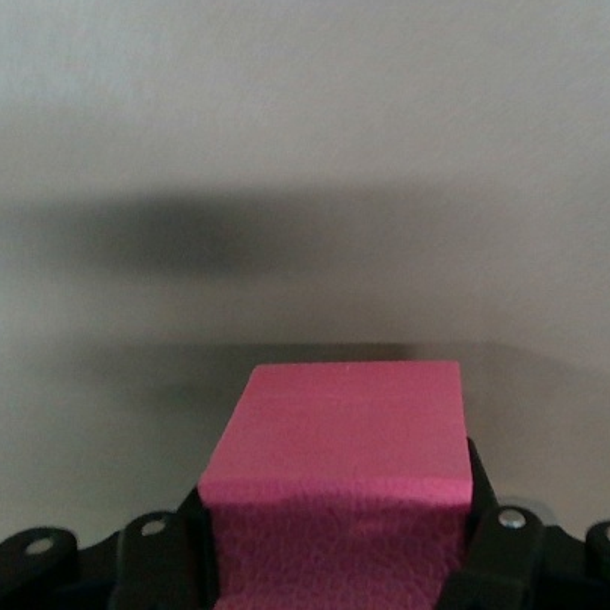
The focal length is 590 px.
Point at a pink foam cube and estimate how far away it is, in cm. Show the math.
Position in the image: (335, 482)
Opposite edges: (198, 486), (470, 486)
Size in the image = 470 - 198 = 272 px
Physical size ~ 5.5 cm
Distance = focal length * physical size / size in the image = 590 * 5.5 / 272 = 11.9 cm
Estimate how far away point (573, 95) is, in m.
0.18
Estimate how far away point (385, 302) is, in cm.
20.5
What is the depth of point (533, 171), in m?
0.18
